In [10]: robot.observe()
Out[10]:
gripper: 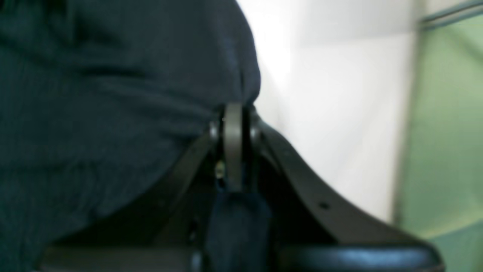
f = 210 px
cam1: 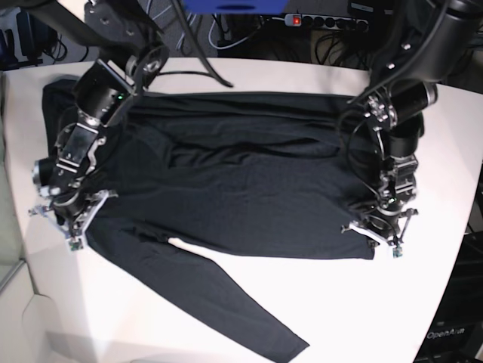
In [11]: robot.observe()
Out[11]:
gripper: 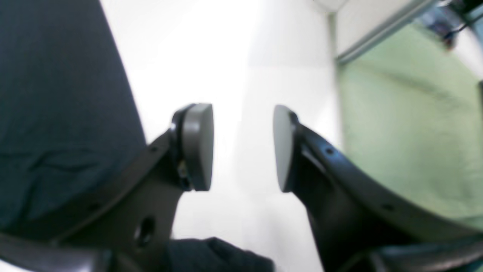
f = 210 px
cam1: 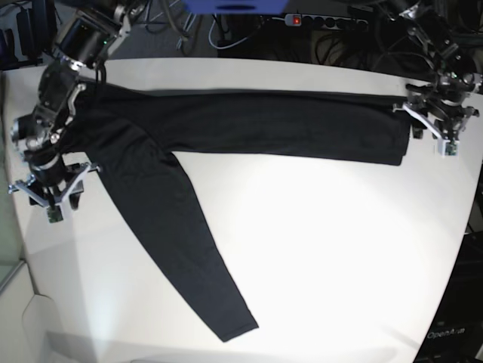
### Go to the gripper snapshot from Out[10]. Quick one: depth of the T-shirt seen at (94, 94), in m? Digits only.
0.121

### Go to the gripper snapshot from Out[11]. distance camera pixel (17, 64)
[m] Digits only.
0.170

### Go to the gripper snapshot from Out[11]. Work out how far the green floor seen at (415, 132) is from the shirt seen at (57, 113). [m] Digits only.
0.491

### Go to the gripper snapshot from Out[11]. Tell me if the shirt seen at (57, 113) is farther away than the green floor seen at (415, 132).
no

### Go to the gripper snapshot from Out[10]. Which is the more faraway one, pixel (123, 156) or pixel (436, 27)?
pixel (436, 27)

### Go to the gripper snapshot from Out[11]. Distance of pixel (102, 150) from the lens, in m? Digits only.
0.184

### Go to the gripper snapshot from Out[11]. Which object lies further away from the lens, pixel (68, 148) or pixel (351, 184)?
pixel (68, 148)

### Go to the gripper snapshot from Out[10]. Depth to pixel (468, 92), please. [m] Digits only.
0.249

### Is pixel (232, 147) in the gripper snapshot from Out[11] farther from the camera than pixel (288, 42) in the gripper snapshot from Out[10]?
yes

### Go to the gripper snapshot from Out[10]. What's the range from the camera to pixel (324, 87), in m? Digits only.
0.190

